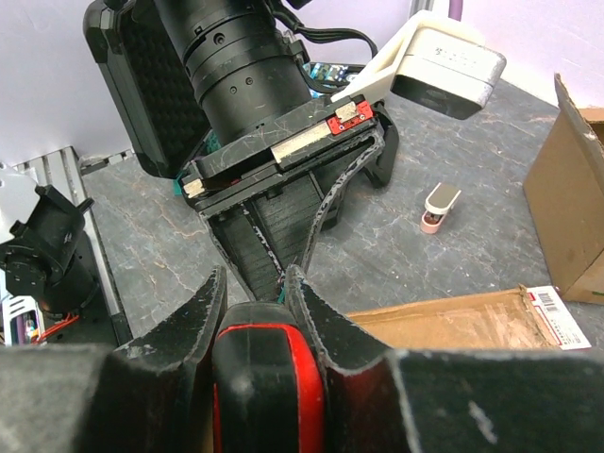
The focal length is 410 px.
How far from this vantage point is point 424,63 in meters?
0.186

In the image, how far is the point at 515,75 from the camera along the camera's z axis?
74.1cm

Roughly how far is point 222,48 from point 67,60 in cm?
50.6

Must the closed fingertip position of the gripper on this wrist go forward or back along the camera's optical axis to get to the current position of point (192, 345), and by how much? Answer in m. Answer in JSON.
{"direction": "back", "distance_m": 0.072}

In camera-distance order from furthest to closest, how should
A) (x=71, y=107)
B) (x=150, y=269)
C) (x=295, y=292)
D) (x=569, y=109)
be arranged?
(x=71, y=107) > (x=150, y=269) > (x=569, y=109) > (x=295, y=292)

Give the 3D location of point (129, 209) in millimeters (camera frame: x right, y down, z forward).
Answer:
(-244, -23, 556)

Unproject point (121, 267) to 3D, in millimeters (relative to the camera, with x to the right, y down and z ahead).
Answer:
(-227, 52, 492)

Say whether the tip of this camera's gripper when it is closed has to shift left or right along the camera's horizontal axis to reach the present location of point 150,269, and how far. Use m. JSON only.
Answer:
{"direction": "left", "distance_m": 0.172}

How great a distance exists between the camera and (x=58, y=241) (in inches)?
14.50

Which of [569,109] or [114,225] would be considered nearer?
[569,109]

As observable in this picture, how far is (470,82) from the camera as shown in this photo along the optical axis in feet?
0.610

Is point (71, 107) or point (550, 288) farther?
point (71, 107)

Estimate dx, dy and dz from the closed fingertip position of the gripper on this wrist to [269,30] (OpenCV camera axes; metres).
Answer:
(-0.001, -0.118, 0.060)

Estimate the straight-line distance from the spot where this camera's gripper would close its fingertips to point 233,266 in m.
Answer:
0.079

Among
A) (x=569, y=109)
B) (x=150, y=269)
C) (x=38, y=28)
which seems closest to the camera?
(x=569, y=109)

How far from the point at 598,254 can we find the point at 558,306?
0.071m

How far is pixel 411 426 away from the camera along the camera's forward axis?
32mm

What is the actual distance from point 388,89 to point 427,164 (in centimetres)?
42.5

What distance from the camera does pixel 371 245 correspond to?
505 mm

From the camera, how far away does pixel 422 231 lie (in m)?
0.518

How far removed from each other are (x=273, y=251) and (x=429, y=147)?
466 mm

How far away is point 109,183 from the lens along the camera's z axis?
592 millimetres

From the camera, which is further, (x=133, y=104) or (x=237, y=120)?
(x=133, y=104)

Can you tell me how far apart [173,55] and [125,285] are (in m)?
0.275

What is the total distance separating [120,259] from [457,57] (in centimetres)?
45.0

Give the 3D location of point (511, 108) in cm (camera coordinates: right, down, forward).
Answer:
(32.8, -18.8, 67.7)

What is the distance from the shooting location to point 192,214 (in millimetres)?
548
